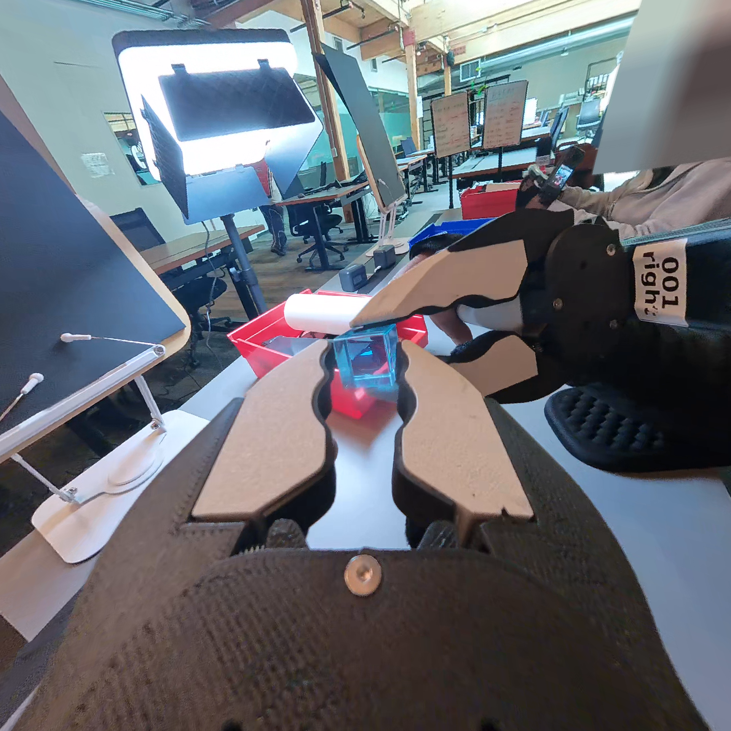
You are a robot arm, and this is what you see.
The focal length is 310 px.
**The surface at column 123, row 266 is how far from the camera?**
415mm

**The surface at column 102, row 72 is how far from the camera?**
3612mm

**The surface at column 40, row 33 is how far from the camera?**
3153mm

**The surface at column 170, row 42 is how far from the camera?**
331mm

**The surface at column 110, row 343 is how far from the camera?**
386mm

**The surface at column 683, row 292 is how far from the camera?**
137mm

